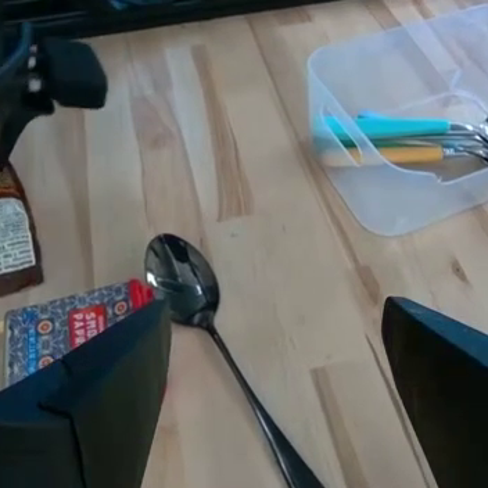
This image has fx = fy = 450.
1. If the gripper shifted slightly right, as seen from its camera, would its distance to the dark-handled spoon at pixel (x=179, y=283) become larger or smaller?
larger
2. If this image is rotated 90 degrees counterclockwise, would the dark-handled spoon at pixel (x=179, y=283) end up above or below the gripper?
below
